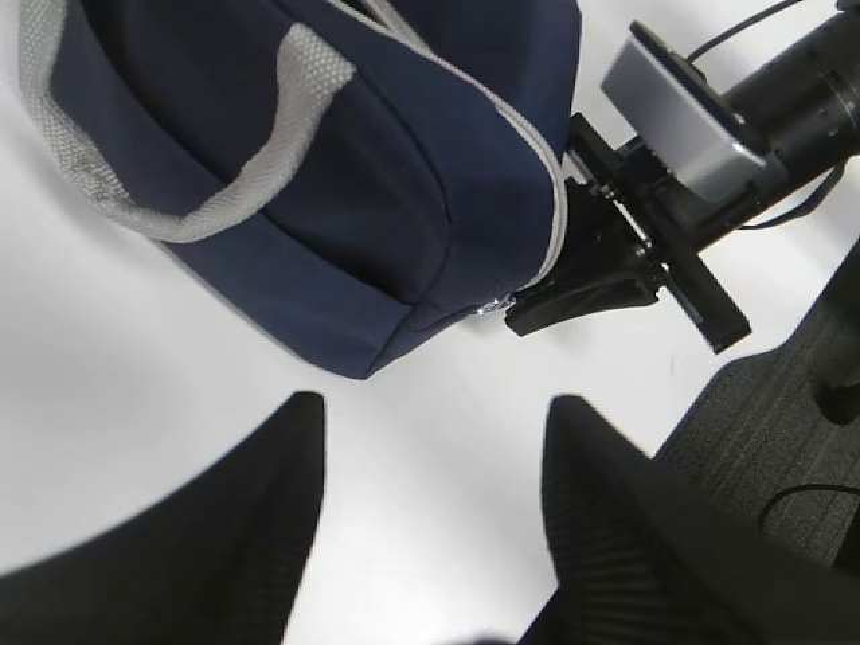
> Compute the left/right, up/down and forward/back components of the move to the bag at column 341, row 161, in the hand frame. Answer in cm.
left by 2.9, up by 4.0 and forward by 9.9
